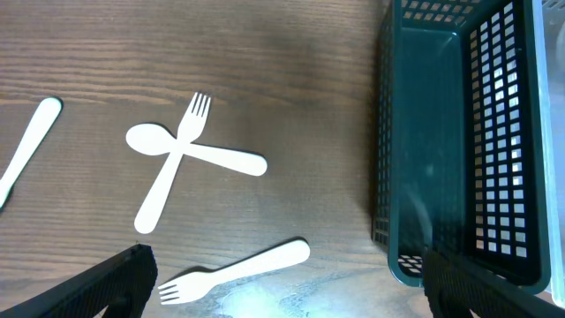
the fork seen at (189, 287) sideways distance from gripper ... 3.8 inches left.
the teal basket seen at (460, 199) L/R ... Right.
the white spoon seen at (150, 140) left-right relation to gripper ... Left.
